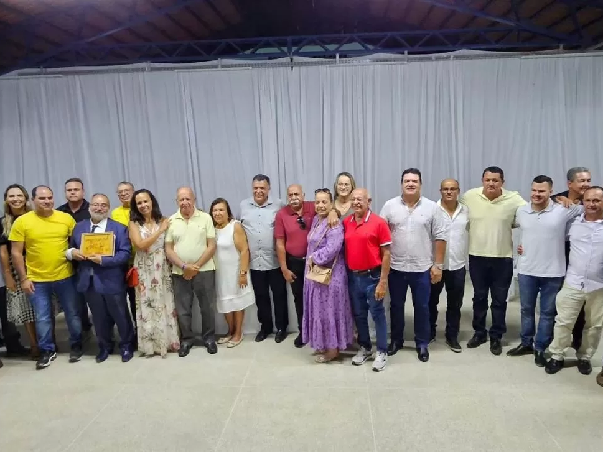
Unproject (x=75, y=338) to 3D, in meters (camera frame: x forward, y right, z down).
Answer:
(3.28, -1.80, 0.90)

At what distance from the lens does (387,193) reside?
19.1 ft

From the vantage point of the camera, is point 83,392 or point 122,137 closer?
point 83,392

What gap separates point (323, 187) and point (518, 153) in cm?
267

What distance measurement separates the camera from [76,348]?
330 cm

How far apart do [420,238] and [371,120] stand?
10.3 ft

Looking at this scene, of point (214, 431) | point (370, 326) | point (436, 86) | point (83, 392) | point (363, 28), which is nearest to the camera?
point (214, 431)

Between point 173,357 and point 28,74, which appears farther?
point 28,74

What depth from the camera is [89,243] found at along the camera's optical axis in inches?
118

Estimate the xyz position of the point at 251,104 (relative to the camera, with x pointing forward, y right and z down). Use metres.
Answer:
(5.67, -0.70, -1.68)

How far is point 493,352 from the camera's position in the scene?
3.11m

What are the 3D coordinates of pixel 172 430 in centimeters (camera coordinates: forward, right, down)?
(233, -73, 116)

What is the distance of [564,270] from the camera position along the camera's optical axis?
9.19 feet

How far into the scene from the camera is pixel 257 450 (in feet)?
7.04

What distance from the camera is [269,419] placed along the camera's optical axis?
240 cm

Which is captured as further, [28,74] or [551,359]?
[28,74]

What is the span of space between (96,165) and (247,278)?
3793 millimetres

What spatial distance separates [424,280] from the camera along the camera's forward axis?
2.95 m

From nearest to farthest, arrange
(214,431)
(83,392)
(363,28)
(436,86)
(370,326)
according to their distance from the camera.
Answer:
(214,431) < (83,392) < (370,326) < (436,86) < (363,28)

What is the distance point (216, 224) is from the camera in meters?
3.30

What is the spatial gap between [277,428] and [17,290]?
7.70 ft

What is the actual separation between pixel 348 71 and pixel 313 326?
383 cm

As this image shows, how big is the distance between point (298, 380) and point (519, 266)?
178 cm
